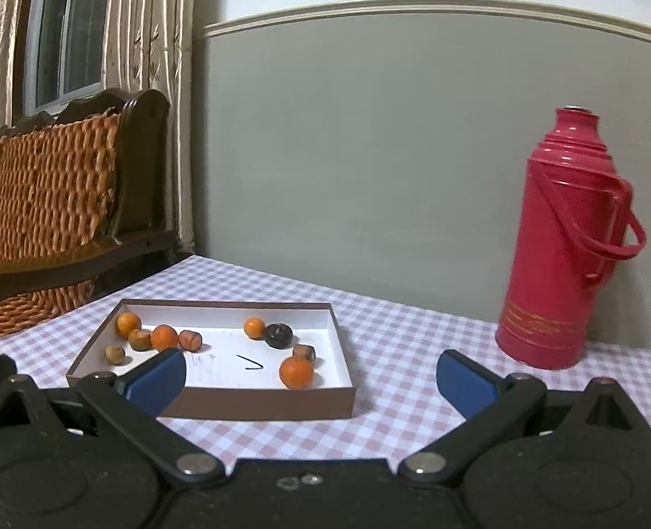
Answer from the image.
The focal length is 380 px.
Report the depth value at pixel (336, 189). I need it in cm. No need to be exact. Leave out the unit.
74
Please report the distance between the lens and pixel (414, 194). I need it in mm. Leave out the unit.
675
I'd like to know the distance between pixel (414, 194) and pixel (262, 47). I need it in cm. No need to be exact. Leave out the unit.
45
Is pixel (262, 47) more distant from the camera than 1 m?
no
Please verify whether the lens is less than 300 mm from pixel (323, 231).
no
